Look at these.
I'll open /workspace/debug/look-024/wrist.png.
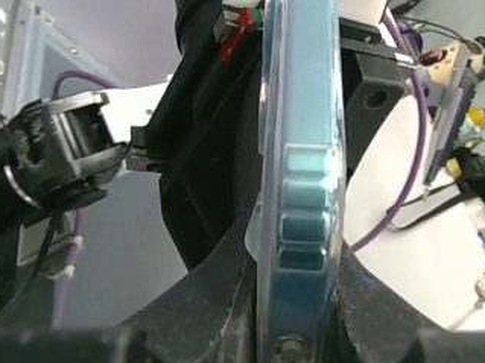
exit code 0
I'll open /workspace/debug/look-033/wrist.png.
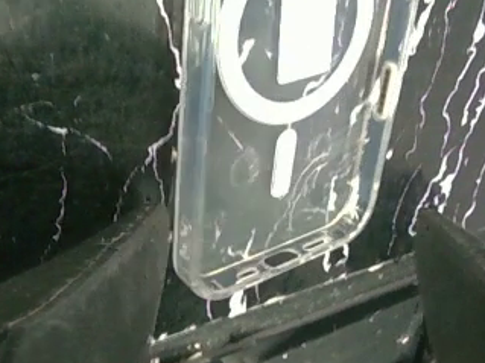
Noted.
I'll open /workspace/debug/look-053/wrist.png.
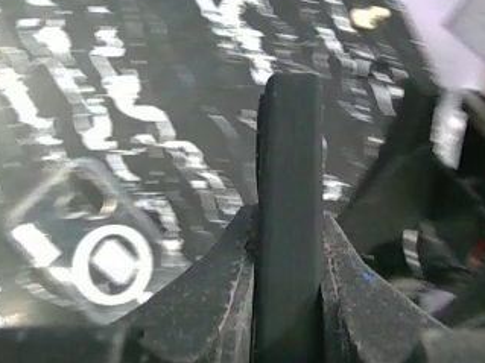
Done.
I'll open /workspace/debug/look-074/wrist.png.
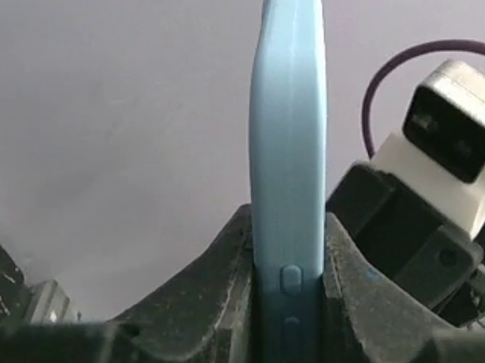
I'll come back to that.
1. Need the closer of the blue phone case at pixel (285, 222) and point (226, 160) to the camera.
the blue phone case at pixel (285, 222)
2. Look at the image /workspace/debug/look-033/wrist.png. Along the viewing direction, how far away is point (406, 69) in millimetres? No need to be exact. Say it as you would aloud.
two hundred two millimetres
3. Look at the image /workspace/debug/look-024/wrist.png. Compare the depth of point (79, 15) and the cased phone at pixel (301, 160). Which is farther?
point (79, 15)
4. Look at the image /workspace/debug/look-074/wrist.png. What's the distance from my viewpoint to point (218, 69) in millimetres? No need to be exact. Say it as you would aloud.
six hundred ninety-nine millimetres
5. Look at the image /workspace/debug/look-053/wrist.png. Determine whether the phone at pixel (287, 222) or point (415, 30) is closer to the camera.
the phone at pixel (287, 222)
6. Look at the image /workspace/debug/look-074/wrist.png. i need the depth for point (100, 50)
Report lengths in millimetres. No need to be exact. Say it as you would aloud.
six hundred eighty-two millimetres
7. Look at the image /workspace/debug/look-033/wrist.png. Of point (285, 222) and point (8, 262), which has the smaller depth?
point (8, 262)
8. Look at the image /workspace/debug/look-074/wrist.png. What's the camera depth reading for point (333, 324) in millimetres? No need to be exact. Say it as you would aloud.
seventy-nine millimetres
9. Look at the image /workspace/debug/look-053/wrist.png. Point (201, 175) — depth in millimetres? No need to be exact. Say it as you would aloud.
four hundred ninety-five millimetres
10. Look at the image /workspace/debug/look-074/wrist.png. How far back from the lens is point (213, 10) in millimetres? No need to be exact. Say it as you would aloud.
six hundred sixty-eight millimetres
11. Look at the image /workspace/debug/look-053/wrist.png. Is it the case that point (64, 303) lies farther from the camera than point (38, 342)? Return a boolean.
true
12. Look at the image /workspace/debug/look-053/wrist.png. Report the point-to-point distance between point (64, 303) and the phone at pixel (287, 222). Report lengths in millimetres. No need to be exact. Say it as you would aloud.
three hundred forty millimetres
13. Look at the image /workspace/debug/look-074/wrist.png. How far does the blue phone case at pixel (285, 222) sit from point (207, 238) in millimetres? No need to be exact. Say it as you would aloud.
seven hundred sixteen millimetres
